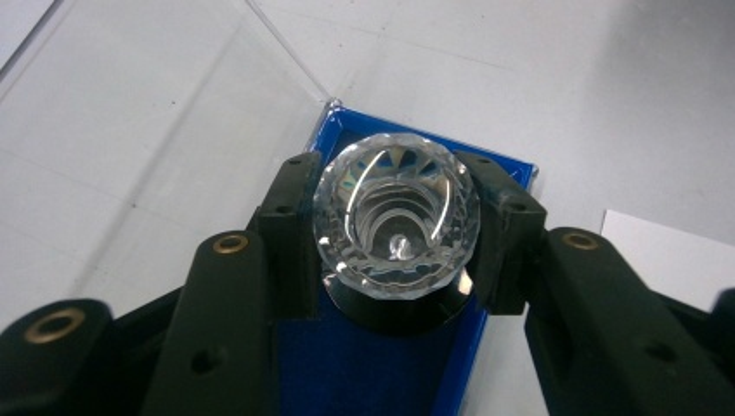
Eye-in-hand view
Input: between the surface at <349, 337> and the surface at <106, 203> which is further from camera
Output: surface at <106, 203>
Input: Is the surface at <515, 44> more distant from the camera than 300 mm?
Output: no
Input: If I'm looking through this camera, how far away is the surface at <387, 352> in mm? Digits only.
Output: 125
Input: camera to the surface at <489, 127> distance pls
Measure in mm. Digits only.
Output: 161
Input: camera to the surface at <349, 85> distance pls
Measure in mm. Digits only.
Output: 175
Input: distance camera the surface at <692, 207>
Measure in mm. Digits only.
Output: 143
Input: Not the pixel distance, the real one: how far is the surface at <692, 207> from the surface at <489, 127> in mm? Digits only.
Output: 82
